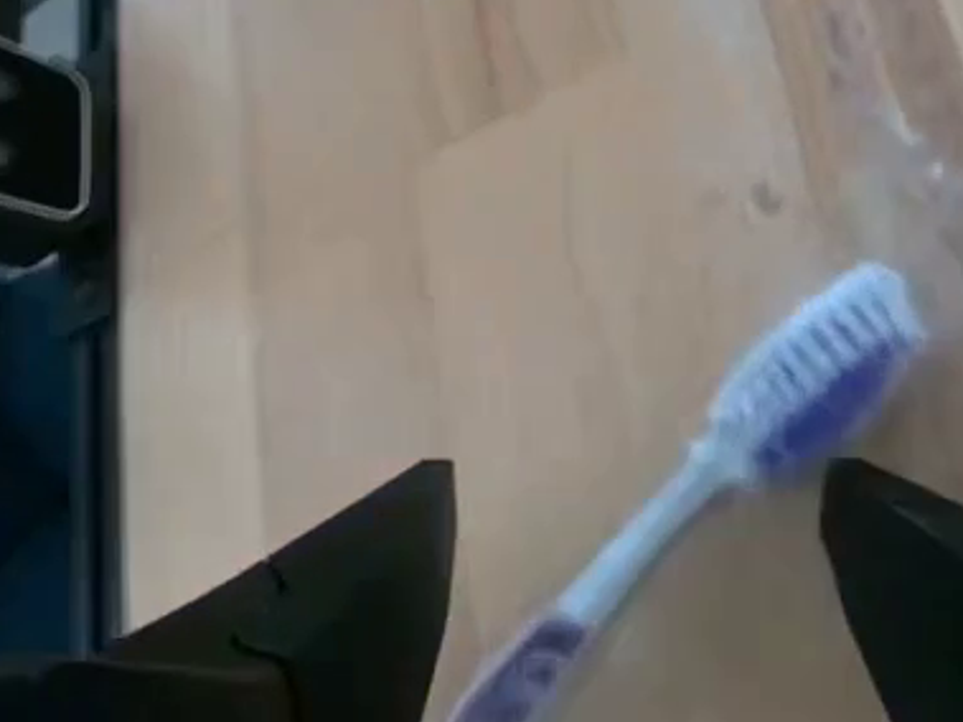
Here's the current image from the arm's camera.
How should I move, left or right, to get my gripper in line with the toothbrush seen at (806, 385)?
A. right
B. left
A. right

